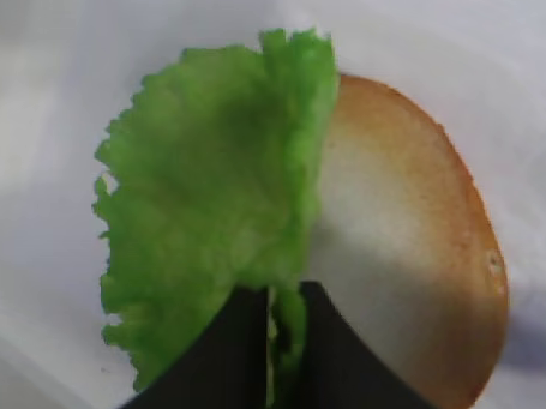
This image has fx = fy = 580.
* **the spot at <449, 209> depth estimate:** 131 mm
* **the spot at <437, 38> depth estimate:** 142 mm
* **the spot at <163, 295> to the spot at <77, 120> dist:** 74 mm
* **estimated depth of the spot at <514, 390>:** 149 mm
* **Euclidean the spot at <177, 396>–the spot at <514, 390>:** 104 mm
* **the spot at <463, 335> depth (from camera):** 134 mm
